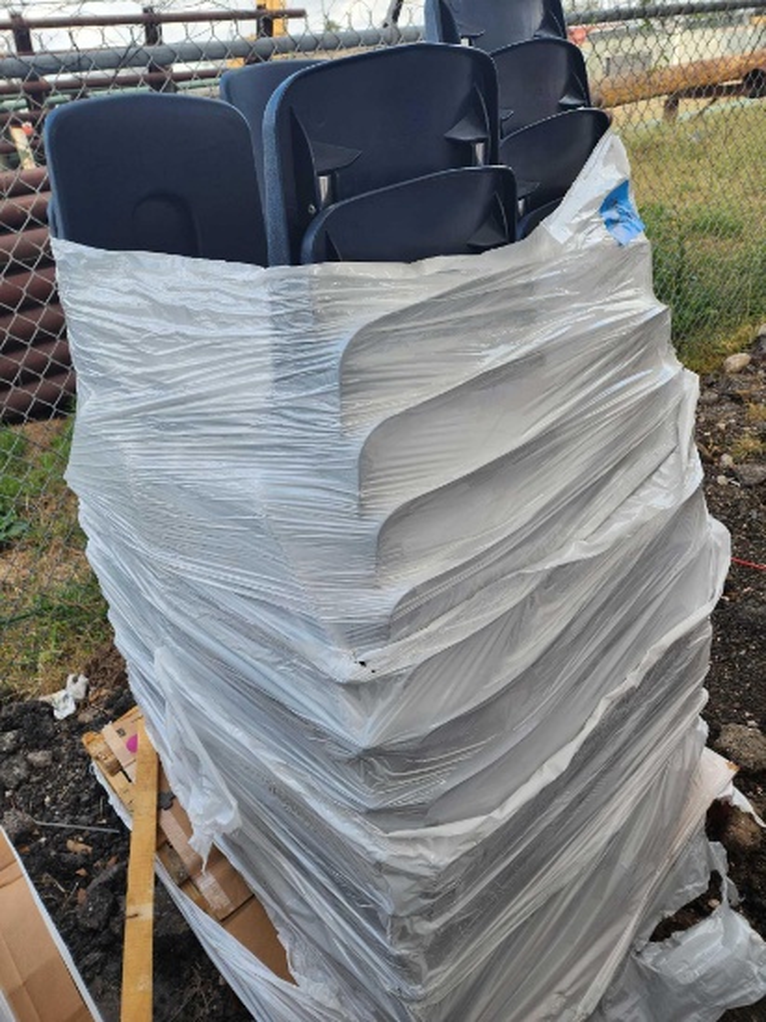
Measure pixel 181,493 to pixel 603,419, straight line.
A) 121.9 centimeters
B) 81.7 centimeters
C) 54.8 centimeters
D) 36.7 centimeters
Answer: B
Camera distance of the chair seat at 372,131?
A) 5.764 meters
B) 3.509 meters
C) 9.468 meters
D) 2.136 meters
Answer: D
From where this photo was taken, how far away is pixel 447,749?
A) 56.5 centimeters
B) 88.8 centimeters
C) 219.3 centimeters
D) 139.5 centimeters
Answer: C
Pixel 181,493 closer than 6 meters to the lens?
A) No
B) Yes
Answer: B
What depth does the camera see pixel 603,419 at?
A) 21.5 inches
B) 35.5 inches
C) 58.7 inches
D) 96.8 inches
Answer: D
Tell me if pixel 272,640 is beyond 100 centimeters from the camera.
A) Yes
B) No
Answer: A
